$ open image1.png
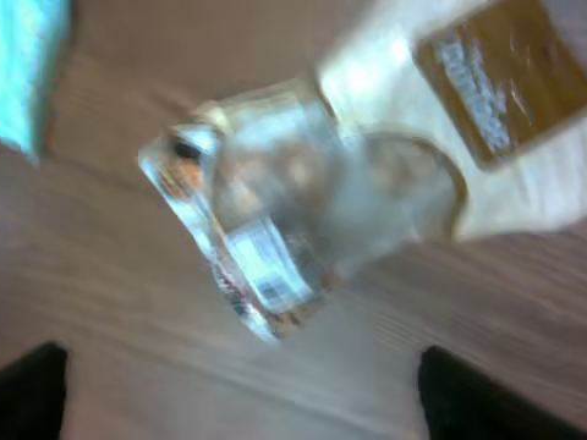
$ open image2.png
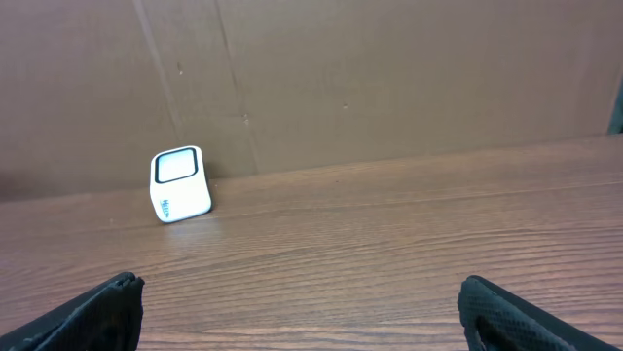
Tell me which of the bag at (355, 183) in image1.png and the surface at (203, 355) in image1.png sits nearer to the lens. It's the bag at (355, 183) in image1.png.
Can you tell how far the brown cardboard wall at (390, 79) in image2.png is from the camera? Its depth is about 56.5 cm.
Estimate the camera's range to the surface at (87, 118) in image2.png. About 64.5 cm from the camera.
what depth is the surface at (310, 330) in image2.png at Estimated at 30.0 cm.
